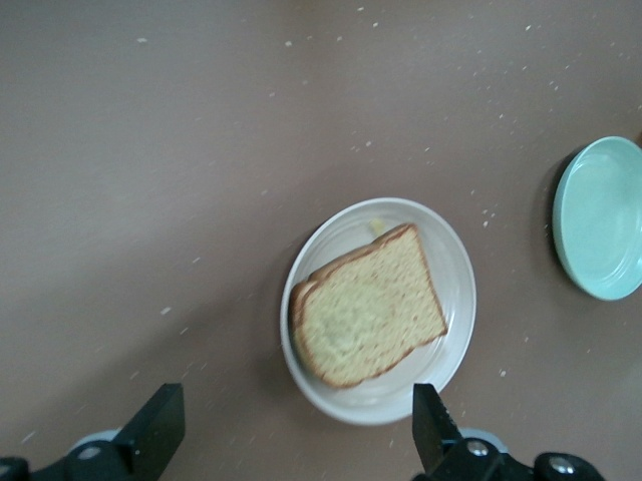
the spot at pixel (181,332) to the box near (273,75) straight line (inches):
Not in frame.
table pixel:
(296,411)
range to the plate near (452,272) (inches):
15.0
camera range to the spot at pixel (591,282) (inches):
18.5
